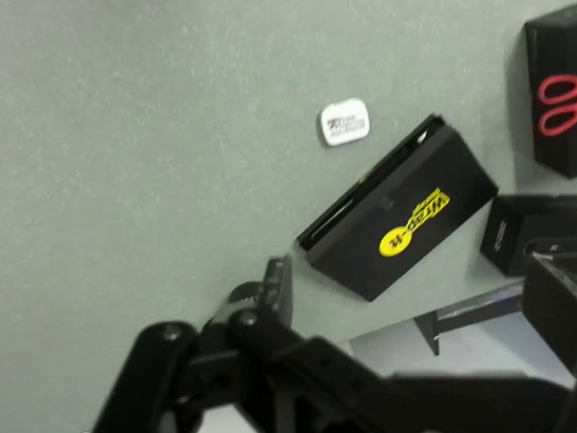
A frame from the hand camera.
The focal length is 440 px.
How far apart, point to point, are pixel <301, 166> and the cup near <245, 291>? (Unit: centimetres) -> 19.4 centimetres
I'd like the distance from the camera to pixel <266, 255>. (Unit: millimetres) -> 638 millimetres
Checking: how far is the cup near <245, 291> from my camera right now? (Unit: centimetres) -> 62.5 centimetres
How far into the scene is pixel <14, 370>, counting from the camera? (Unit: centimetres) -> 67.1 centimetres
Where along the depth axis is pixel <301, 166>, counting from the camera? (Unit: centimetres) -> 58.4 centimetres
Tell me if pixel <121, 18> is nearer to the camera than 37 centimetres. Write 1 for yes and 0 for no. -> 0
